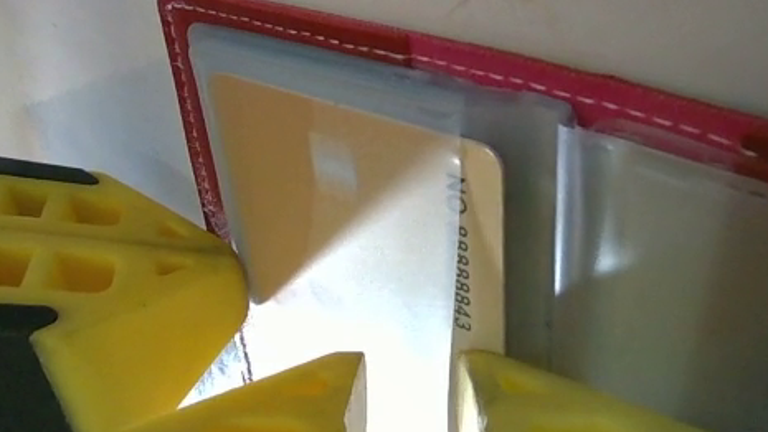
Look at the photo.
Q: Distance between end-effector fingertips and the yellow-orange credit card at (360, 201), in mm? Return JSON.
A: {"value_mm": 28}
